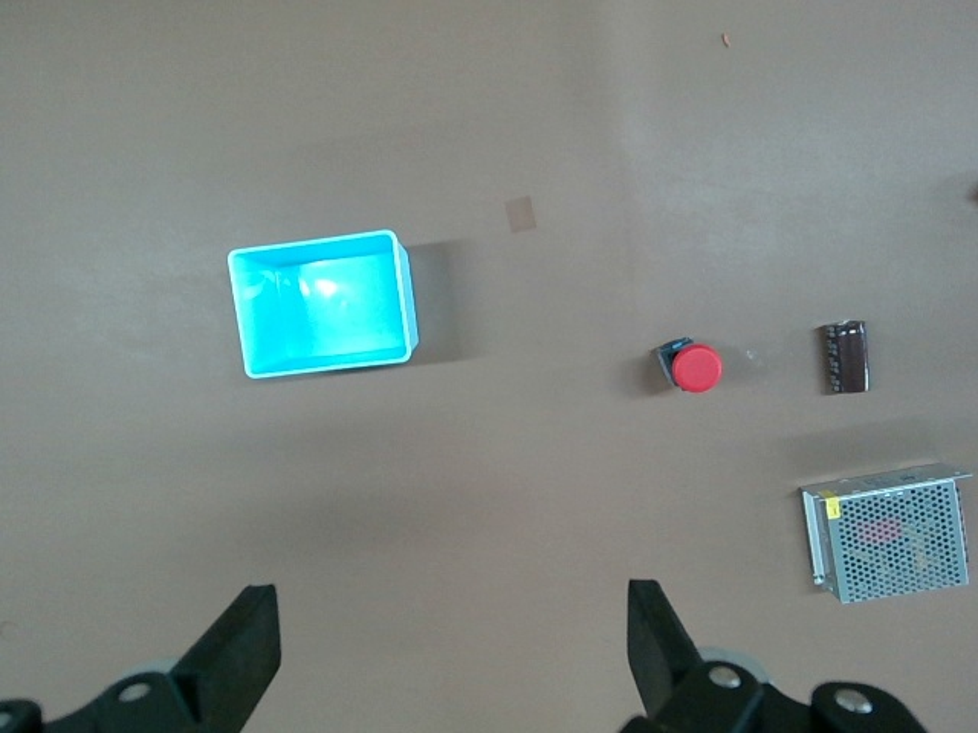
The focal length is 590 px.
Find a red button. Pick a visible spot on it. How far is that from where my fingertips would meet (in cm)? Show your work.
Where the fingertips would meet: pixel (456, 596), depth ≈ 16.4 cm
Red button: pixel (697, 367), depth ≈ 46.9 cm
Ahead = object depth − fingertip depth = 46.9 − 16.4 = 30.5 cm
Right of the fingertips ≈ 17.2 cm
Down from the fingertips ≈ -6.7 cm
Distance = √(ahead² + right² + down²) = √(30.5² + 17.2² + (-6.7)²) = 35.7 cm
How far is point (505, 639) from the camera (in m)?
0.582
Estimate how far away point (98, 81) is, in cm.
54.9
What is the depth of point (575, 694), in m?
0.584
